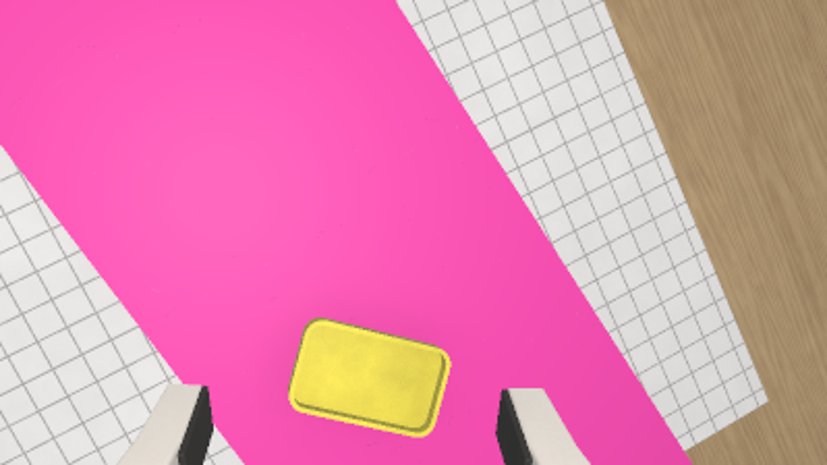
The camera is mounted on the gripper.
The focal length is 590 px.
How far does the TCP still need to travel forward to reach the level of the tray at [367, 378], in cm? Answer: 20.5 centimeters.
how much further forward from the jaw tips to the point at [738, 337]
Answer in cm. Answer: 26.5 centimeters.
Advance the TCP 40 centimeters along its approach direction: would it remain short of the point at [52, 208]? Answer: No.
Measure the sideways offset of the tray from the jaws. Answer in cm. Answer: 1.1 centimeters right.
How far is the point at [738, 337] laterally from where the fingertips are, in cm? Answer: 29.6 centimeters right.
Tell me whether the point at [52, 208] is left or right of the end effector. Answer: Left.
